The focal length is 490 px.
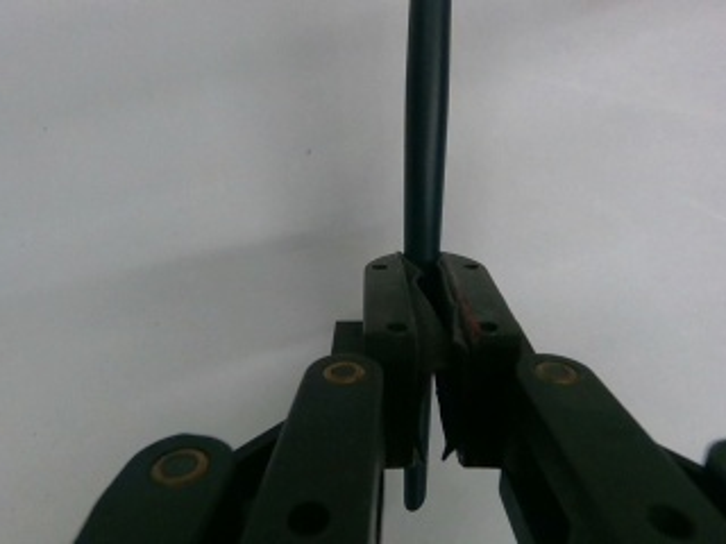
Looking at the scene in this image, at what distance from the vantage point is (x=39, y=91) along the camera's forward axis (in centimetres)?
11.6

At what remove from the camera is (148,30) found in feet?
0.389

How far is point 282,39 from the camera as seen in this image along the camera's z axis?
12.3 centimetres

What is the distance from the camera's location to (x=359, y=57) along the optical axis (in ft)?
0.411

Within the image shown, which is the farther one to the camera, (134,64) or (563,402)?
(134,64)

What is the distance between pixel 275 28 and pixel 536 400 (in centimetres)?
10.6

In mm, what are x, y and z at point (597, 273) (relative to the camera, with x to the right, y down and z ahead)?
(65, 0, 134)

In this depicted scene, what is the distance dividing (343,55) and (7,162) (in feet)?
0.273

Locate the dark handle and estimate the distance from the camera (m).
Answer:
(429,137), 0.077 m

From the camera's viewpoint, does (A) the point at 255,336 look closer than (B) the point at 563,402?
No

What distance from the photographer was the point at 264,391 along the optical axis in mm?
123

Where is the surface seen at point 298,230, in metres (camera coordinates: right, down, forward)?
(-0.016, -0.010, 0.124)

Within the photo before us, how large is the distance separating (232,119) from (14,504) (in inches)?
4.11

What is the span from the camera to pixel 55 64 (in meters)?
0.116

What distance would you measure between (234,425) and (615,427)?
0.090 m

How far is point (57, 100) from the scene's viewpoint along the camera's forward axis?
116mm

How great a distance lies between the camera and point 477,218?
130mm
